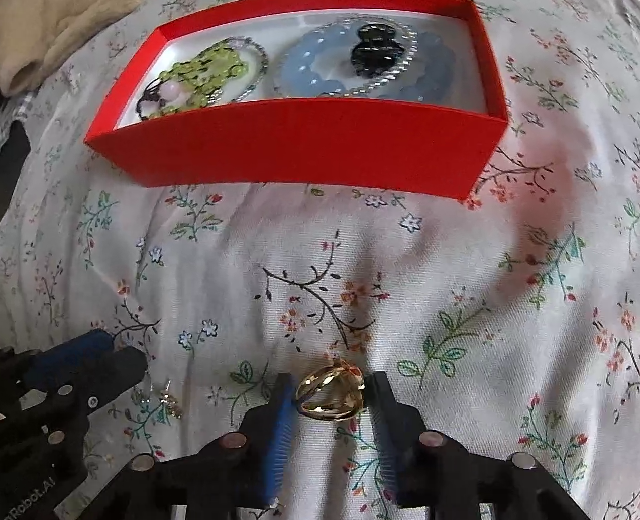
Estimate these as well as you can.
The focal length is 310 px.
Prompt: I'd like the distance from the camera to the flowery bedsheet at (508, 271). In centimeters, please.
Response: 11.1 centimeters

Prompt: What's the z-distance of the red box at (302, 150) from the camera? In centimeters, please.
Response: 11.7 centimeters

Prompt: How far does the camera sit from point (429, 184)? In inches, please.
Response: 4.8 inches

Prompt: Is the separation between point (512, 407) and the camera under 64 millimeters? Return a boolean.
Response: False

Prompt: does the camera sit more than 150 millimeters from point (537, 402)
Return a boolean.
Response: False

